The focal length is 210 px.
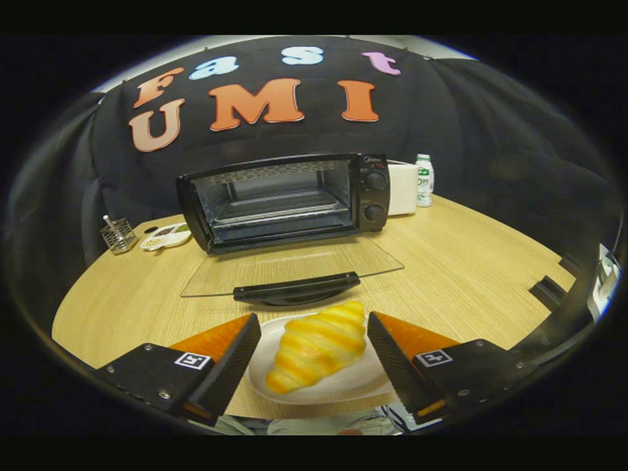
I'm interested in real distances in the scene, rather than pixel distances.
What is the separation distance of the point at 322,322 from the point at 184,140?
2.985 feet

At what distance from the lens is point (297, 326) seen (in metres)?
0.171

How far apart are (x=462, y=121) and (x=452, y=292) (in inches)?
41.80

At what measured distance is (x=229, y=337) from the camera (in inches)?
4.20

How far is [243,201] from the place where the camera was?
0.532 metres

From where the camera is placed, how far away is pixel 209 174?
307mm

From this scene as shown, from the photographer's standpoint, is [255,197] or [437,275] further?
[255,197]

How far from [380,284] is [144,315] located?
15.83 inches

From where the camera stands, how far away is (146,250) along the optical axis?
0.436m

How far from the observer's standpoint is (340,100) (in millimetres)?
695

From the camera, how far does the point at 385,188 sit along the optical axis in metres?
0.371

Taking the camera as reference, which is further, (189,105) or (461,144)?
(461,144)

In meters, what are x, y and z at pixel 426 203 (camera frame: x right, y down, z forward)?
(0.362, -0.120, 0.612)

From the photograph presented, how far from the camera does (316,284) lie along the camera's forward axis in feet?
0.826

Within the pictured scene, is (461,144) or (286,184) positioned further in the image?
(461,144)

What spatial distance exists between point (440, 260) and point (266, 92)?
2.822 ft

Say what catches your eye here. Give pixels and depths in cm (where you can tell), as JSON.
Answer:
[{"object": "white plate", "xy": [341, 386]}, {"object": "wooden table", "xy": [466, 275], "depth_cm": 31.5}, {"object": "bottle", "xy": [424, 180], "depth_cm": 57.2}, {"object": "croissant", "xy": [318, 343], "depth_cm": 15.2}, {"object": "toaster oven", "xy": [286, 200], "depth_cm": 51.6}]

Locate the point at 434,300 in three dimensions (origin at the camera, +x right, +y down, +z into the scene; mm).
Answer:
(182, 111, 272)
